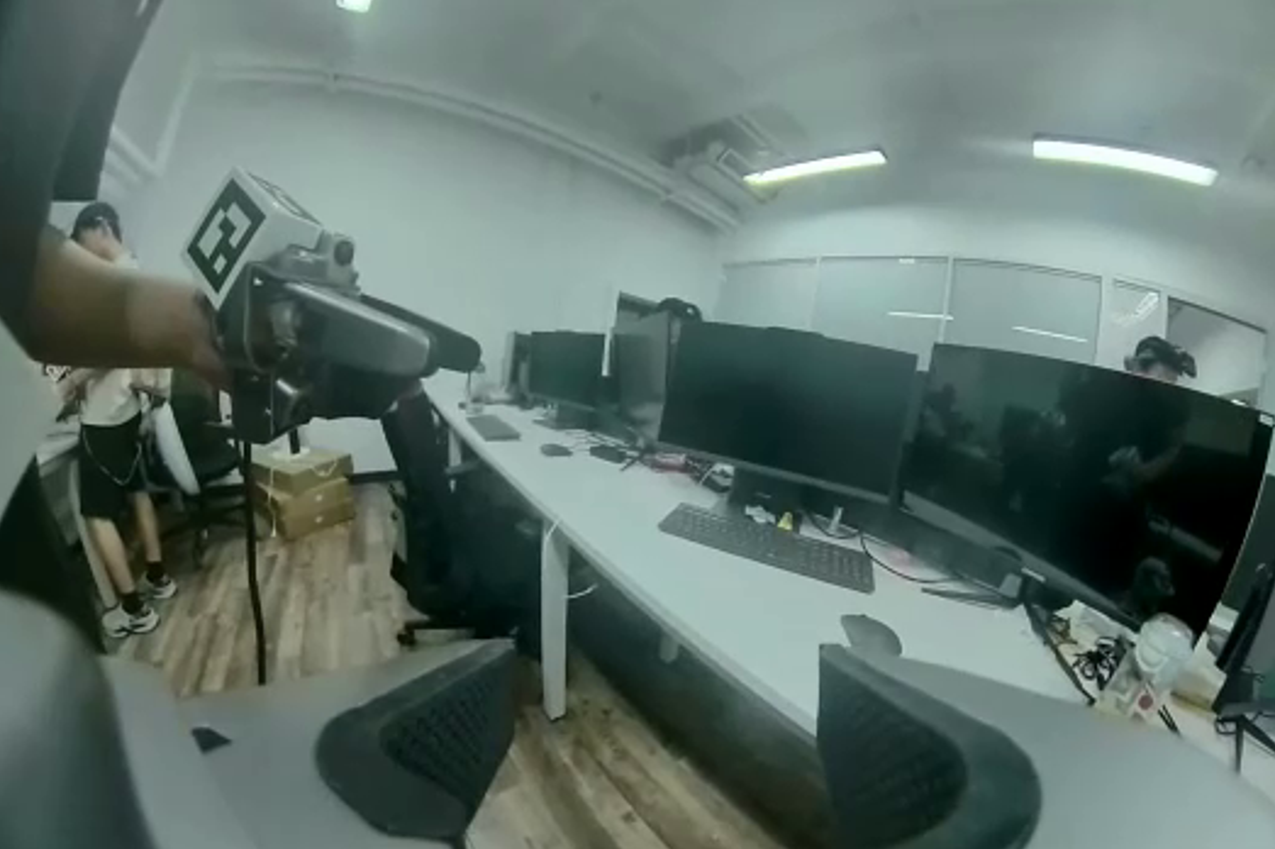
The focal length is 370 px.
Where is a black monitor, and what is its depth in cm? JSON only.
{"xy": [788, 406], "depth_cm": 77.9}
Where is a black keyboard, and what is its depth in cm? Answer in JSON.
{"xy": [837, 564], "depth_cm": 64.5}
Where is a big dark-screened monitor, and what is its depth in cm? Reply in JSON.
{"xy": [1005, 457], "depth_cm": 51.2}
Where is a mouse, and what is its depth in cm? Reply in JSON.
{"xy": [869, 635], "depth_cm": 45.2}
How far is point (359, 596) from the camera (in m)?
1.328
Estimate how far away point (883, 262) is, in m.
2.680
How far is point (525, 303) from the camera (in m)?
2.856
